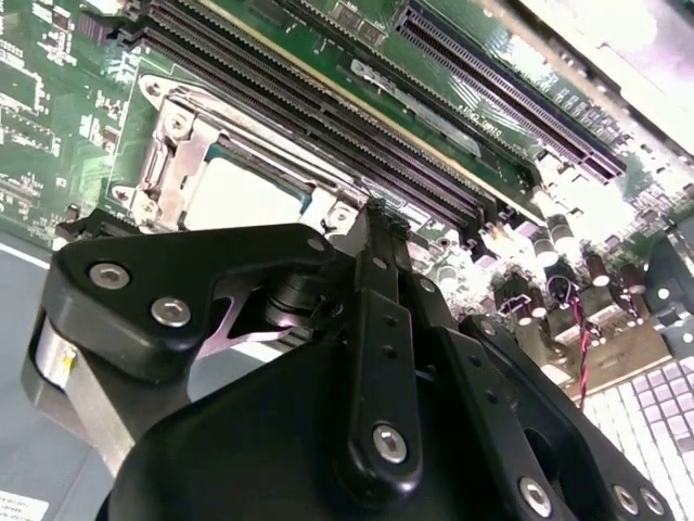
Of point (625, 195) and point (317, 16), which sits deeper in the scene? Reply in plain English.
That would be point (625, 195).

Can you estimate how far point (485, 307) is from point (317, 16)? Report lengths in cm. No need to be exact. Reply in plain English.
Roughly 15 centimeters.

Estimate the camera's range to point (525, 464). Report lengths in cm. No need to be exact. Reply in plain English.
I'd say 7 centimeters.

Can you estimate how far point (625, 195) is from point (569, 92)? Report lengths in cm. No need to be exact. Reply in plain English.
About 5 centimeters, straight-line.

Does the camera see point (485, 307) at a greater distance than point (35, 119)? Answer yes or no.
Yes

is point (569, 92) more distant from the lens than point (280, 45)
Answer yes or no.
Yes

